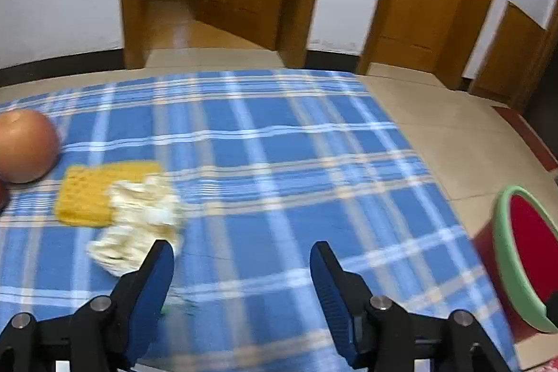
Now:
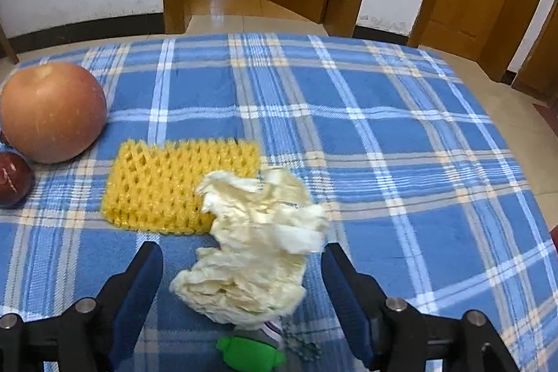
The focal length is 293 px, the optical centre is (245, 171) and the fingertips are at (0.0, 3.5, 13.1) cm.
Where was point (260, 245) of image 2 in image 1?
[140, 223]
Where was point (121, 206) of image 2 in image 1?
[68, 210]
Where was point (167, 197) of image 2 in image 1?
[99, 202]
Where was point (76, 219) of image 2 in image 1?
[39, 221]
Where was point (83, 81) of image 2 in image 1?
[42, 123]
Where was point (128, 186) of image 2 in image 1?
[72, 195]
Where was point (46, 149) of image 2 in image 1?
[17, 173]
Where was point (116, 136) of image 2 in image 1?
[66, 162]
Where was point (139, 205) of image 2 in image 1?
[79, 208]
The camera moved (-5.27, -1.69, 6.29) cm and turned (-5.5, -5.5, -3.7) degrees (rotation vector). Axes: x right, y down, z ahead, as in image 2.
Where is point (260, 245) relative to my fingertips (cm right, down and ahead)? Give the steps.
Match in image 1: (140, 223)
Lens distortion: too large to triangulate
Depth ≈ 10.5 cm
Right of the camera = (x - centre x) · depth / focal length = (260 - 245) · 10.5 / 293 = 0.5 cm
Down from the camera = (y - centre y) · depth / focal length = (245 - 171) · 10.5 / 293 = 2.7 cm
Offset = (right, down, depth) - fingertips = (0.5, 2.7, 10.5) - (0.0, 3.5, 13.1) = (0.5, -0.8, -2.6) cm
Would the fingertips close on that exact spot? maybe
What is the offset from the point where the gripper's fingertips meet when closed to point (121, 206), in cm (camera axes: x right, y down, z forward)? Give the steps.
Match in image 1: (68, 210)
Lens distortion: too large to triangulate
Depth ≈ 14.4 cm
Right of the camera ≈ -6.6 cm
Down from the camera ≈ 1.8 cm
Offset = (right, down, depth) - fingertips = (-6.6, 1.8, 14.4) - (0.0, 3.5, 13.1) = (-6.6, -1.7, 1.3) cm
Would the fingertips close on that exact spot? no
